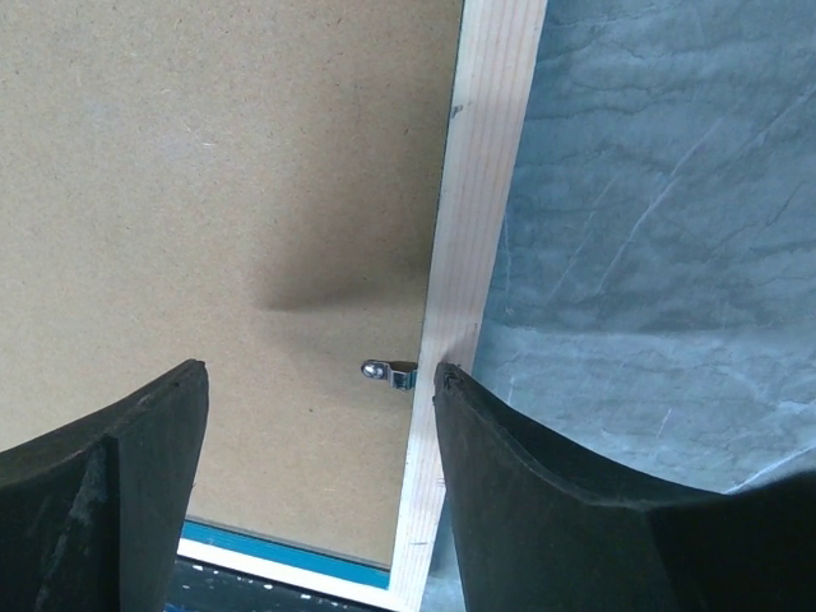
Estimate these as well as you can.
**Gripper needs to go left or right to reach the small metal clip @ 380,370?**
Right

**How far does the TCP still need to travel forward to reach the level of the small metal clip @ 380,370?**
1.4 centimetres

